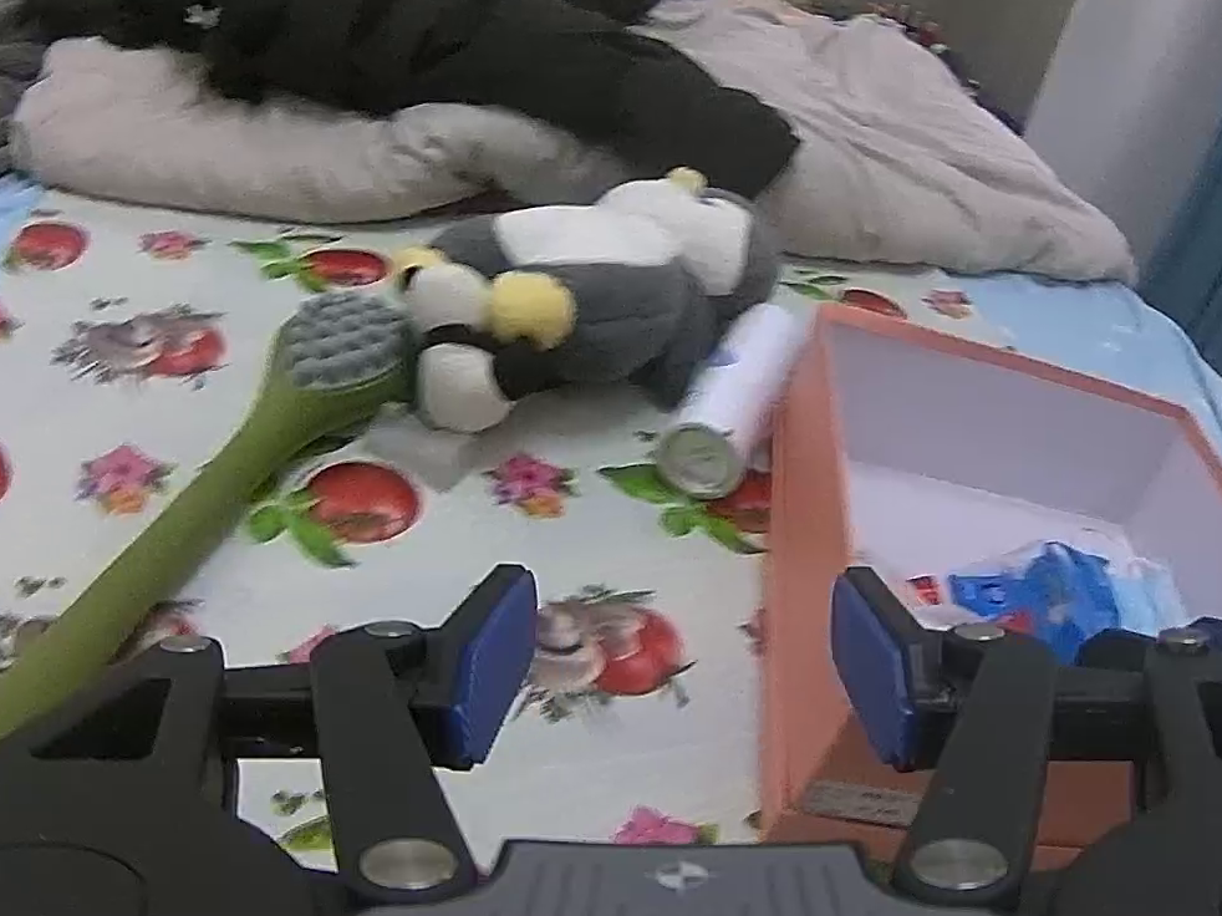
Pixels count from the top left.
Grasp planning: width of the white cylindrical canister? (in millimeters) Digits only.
54

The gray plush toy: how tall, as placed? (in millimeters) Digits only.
100

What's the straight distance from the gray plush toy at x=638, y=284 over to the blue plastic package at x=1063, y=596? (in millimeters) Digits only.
333

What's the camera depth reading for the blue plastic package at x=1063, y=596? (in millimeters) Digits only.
519

